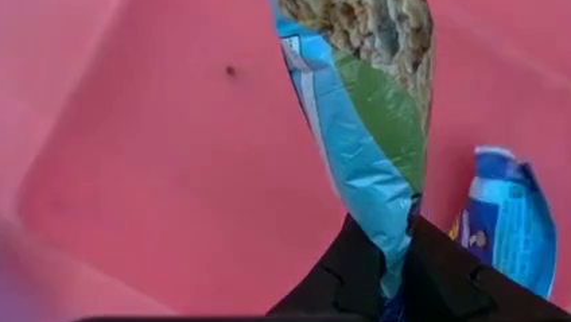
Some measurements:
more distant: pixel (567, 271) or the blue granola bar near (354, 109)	pixel (567, 271)
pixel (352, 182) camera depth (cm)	8
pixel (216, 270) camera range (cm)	19
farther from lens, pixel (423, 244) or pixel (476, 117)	pixel (476, 117)
